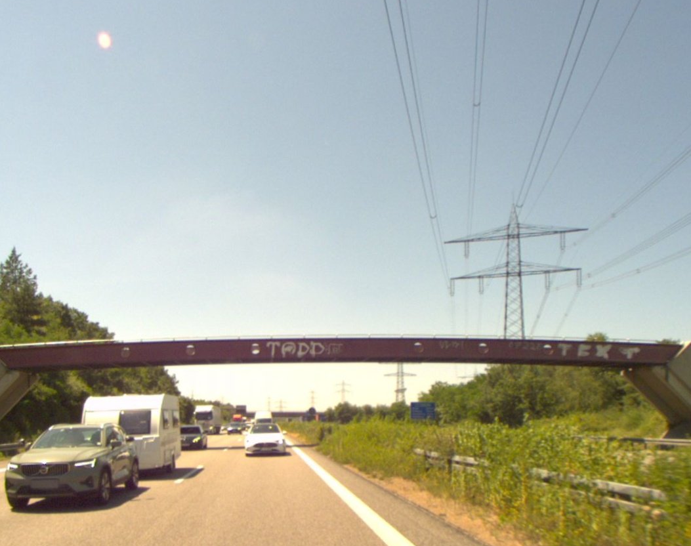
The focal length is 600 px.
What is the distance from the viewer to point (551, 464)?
8428 millimetres

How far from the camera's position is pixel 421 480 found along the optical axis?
13.1 m

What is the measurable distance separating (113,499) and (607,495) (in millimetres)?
9706

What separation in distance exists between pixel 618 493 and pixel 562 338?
33592mm

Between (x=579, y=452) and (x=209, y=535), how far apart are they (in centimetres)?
521

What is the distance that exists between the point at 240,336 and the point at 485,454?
1064 inches

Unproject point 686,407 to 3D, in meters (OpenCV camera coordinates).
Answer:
(21.84, 8.96, 41.05)

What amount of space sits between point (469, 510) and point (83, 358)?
31245mm

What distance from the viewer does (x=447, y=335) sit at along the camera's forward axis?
126 ft

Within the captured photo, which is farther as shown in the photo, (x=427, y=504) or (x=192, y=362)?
(x=192, y=362)

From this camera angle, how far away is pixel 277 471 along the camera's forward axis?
59.9ft

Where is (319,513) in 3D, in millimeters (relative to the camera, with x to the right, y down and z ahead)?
(-445, 4113, 9795)

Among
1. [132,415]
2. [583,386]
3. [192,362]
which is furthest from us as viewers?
[583,386]

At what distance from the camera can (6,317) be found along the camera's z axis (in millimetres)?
55108

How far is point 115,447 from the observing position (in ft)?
37.5

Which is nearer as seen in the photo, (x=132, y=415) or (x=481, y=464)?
(x=481, y=464)

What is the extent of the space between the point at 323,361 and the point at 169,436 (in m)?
22.8

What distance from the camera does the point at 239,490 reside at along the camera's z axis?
13305 mm

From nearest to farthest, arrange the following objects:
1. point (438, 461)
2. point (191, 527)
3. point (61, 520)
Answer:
point (191, 527) < point (61, 520) < point (438, 461)

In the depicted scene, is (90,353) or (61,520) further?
(90,353)

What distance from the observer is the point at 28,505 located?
1014 cm

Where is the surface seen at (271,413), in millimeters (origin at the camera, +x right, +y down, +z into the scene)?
(-8198, 15070, 63808)

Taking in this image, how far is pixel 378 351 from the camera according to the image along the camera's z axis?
3746cm
